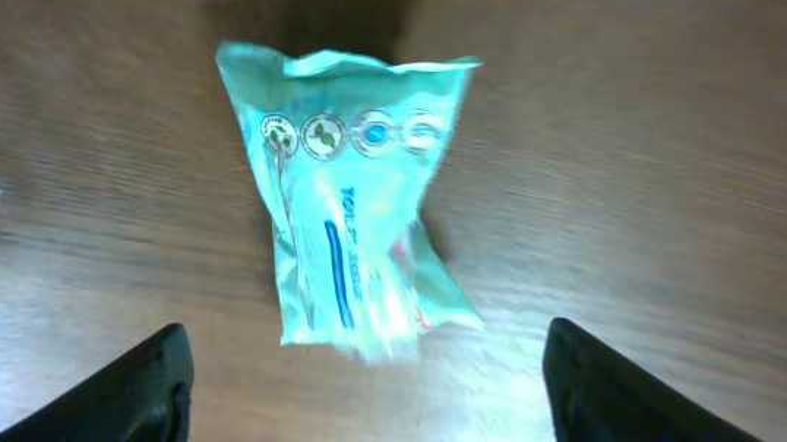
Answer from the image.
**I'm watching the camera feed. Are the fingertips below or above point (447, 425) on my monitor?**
above

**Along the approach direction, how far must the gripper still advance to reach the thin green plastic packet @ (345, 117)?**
66 millimeters

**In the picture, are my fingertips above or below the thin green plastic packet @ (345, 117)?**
below

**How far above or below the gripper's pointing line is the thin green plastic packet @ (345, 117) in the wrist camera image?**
up by 26 millimeters

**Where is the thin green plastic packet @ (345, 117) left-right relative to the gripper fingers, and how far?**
left by 7 millimeters

